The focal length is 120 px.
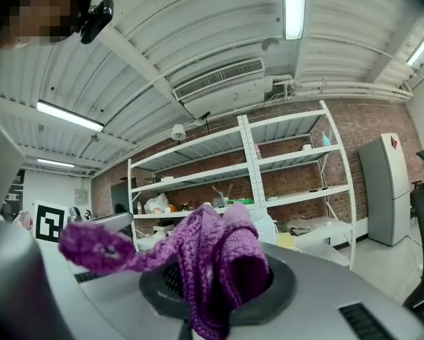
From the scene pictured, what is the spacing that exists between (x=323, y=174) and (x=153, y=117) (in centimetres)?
316.8

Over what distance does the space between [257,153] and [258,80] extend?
111.4cm

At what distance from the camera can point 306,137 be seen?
1540 mm

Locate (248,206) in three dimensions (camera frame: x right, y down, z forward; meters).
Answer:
(0.349, 0.361, 1.093)

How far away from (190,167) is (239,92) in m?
1.495

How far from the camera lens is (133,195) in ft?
6.399

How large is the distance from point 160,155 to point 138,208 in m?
0.986

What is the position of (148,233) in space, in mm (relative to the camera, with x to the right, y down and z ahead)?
(-1472, 1432, 2341)

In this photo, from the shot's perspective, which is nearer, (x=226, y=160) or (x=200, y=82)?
(x=200, y=82)

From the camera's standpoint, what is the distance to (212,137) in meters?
1.371

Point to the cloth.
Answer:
(201, 259)

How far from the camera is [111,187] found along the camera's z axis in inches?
96.90

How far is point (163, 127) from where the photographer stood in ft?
8.742

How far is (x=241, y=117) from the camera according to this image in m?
1.281

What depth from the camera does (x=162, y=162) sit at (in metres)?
2.010

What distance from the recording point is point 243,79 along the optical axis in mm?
1437

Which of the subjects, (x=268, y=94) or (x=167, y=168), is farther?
(x=167, y=168)
